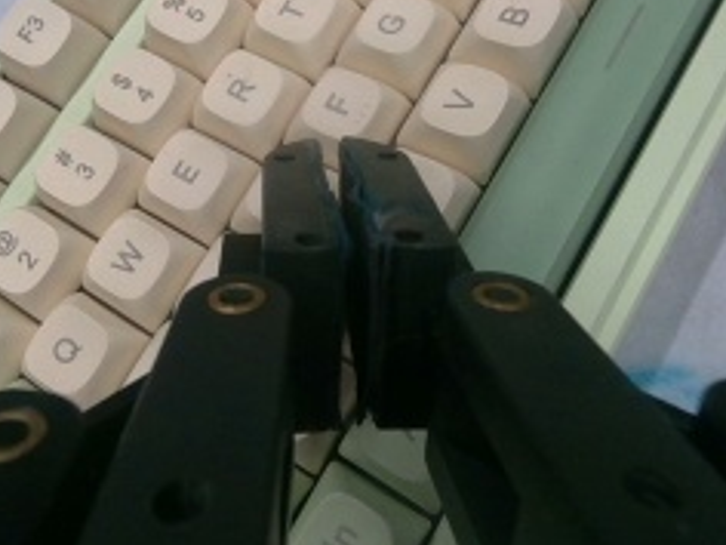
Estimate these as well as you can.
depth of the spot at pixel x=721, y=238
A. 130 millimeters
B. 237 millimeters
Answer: A. 130 millimeters
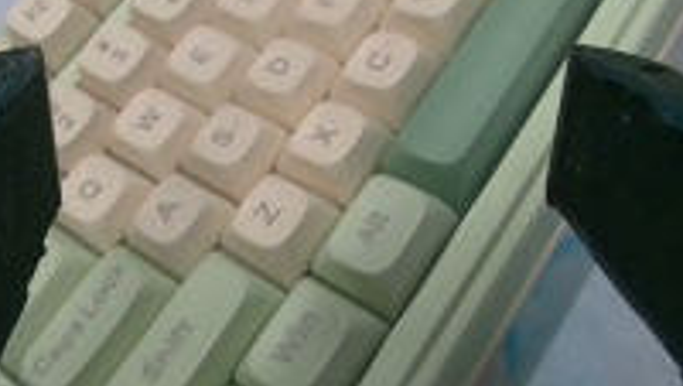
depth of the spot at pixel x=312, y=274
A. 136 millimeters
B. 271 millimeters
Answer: A. 136 millimeters
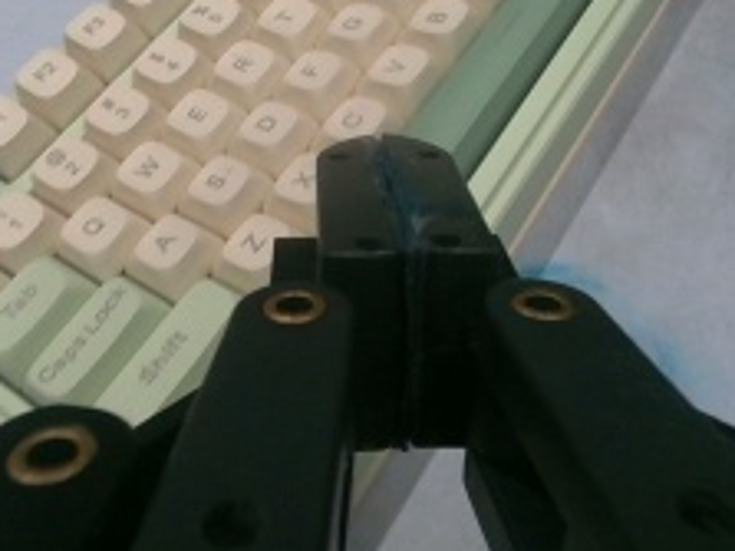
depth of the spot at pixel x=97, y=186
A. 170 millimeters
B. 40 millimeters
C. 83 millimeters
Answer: A. 170 millimeters
